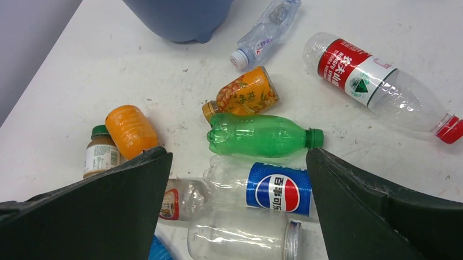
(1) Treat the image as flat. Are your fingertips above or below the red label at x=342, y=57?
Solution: The fingertips appear below the red label at x=342, y=57 in the image.
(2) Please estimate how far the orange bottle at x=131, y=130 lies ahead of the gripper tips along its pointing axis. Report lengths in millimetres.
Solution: Along the tool axis, the orange bottle at x=131, y=130 sits beyond the tool tip by 163 mm.
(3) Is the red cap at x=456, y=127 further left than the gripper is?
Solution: No
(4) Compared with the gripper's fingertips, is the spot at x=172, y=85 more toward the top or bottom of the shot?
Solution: The spot at x=172, y=85 is closer to the top edge than the gripper's fingertips.
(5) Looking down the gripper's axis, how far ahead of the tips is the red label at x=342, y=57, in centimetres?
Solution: Moving straight along its axis, the tool tip reaches the level of the red label at x=342, y=57 after 20.3 cm.
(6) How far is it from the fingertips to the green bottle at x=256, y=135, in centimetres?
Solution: The distance from the fingertips to the green bottle at x=256, y=135 is 19.1 cm.
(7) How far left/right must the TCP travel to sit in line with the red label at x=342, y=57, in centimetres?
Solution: To line the gripper up with the red label at x=342, y=57, it needs to move 13.9 cm to the right.
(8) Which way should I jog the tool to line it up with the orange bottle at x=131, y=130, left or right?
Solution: Compared with the jaws, the orange bottle at x=131, y=130 is off to the left.
